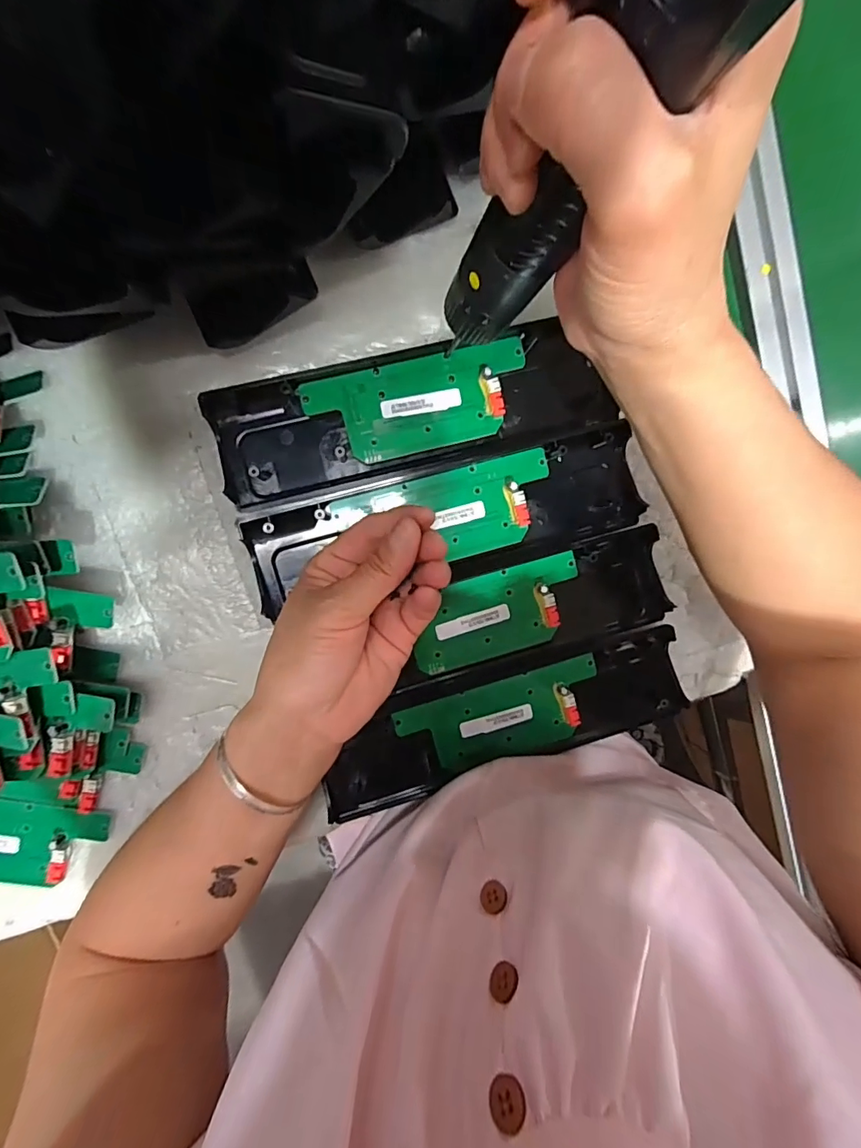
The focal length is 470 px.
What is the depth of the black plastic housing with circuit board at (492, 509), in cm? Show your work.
Opposite edges: (252, 566), (632, 475)
Real size: about 24.7 cm
Size in pixels = sqrt((632 - 252)^2 + (566 - 475)^2) = 391 px
Depth = focal length * real size / size in pixels = 470 * 24.7 / 391 = 29.7 cm
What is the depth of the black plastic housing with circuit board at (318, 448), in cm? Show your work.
Opposite edges: (218, 454), (591, 365)
Real size: about 23.6 cm
Size in pixels = sqrt((591 - 218)^2 + (454 - 365)^2) = 383 px
Depth = focal length * real size / size in pixels = 470 * 23.6 / 383 = 29.0 cm
